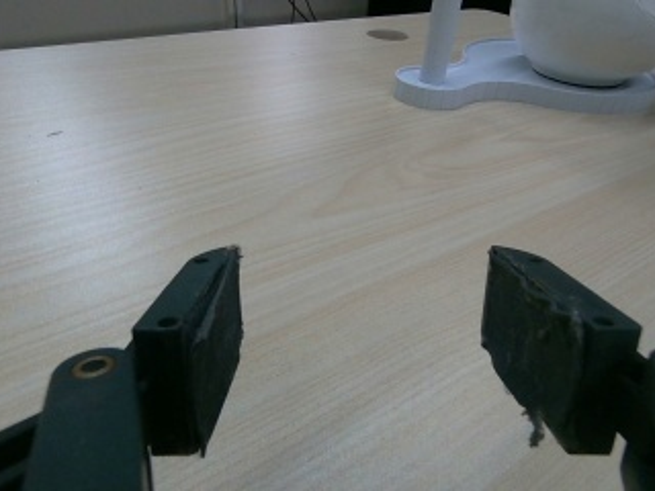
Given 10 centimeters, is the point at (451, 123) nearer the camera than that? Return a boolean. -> false
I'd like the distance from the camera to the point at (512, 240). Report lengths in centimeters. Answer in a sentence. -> The point at (512, 240) lies at roughly 21.2 centimeters from the camera.
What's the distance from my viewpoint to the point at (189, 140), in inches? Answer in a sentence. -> The distance from the camera to the point at (189, 140) is 10.8 inches.
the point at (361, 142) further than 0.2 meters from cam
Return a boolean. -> true
